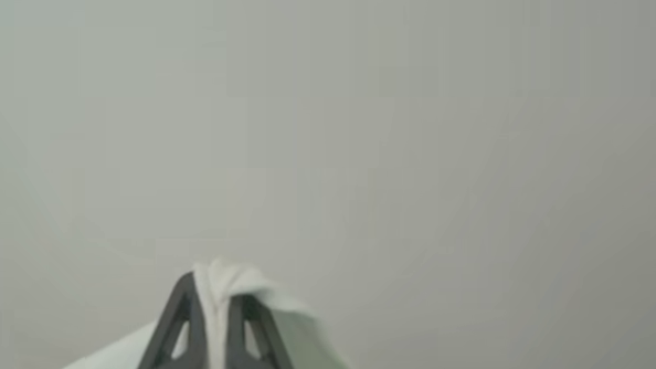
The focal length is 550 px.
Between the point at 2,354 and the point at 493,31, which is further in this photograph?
the point at 2,354

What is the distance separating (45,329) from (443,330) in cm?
32.7

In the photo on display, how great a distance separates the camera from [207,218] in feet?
1.315

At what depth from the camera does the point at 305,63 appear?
0.369 m

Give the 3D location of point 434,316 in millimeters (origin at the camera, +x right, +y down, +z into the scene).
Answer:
(77, 98, 420)

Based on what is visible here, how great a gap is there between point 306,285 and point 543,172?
179mm

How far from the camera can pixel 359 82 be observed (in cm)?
37.2

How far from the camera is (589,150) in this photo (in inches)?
15.09

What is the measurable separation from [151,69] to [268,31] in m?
0.086

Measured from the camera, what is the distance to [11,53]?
36.8cm

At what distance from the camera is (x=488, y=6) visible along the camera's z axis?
0.359m

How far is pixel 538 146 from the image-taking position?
1.257 ft

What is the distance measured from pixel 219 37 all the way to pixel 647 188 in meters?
0.296

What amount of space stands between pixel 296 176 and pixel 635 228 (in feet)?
0.742

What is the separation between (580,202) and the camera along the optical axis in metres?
0.394

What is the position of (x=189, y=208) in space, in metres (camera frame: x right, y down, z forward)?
(-0.103, 0.018, 0.399)

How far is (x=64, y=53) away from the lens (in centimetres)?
36.9

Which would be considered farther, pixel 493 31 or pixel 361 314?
pixel 361 314

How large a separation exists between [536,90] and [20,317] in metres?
0.434

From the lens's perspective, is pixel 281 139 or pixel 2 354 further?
pixel 2 354

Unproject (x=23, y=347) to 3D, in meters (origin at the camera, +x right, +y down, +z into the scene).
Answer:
(-0.268, 0.145, 0.438)
